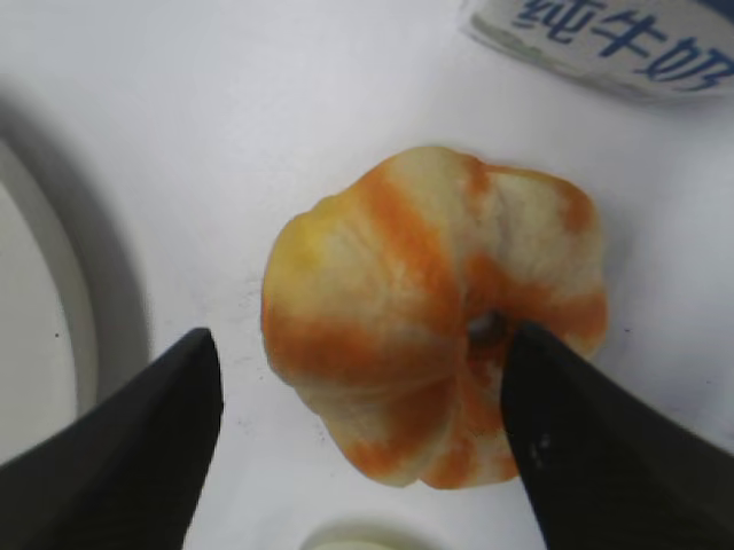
Of the surface at (450, 507) and the surface at (632, 528), nearest the camera position is the surface at (632, 528).
Seen from the camera, the surface at (173, 444) lies at a depth of 9.5 centimeters.
The z-distance from the camera to the surface at (384, 177) is 12.0 centimeters.
From the viewpoint of this photo, the surface at (588, 275) is 13.1 centimeters away.
Measured in 3D, the distance from the surface at (173, 444) to the surface at (632, 528) is 7.0 centimeters.
